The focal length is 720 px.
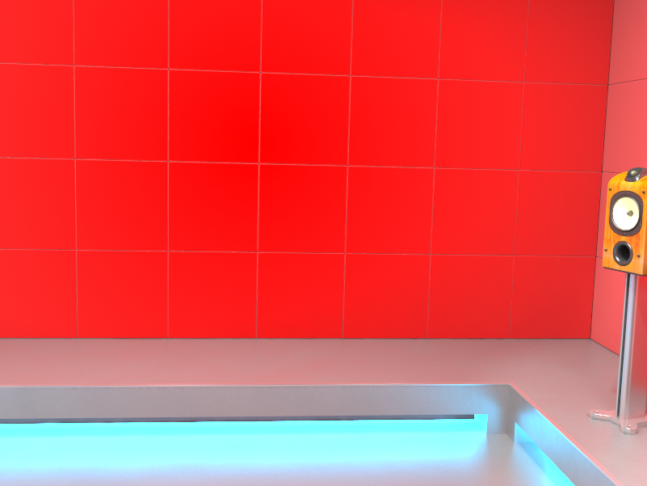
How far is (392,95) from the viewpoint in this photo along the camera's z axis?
13.1ft

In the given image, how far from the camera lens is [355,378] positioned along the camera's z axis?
3477mm

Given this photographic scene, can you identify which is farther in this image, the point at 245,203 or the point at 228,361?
the point at 245,203

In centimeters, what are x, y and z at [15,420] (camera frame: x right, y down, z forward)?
(-148, 85, 345)

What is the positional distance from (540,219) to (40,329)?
2.92 meters

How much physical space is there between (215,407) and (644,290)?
1935mm

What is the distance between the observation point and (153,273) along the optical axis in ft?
13.2

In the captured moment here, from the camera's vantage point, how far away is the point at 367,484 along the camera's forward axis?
2929 mm

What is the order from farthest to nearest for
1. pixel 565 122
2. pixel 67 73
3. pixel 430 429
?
pixel 565 122 → pixel 67 73 → pixel 430 429

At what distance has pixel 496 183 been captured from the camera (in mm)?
4133

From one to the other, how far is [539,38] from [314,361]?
220 centimetres

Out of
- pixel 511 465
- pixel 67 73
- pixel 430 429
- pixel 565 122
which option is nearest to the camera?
pixel 511 465

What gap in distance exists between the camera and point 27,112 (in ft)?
12.6

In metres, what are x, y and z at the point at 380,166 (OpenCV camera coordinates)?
(0.32, -0.44, 4.05)

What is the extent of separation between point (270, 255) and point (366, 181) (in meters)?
0.68

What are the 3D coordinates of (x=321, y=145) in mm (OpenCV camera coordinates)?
(-14, -549, 4006)

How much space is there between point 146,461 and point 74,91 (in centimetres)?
199

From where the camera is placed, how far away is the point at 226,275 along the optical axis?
4057 millimetres

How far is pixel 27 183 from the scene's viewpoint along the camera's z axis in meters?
3.88

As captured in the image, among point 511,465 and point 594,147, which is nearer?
point 511,465

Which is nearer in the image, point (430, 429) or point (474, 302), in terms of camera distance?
point (430, 429)

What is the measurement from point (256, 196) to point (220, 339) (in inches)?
32.9

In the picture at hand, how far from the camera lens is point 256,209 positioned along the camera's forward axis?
4021mm
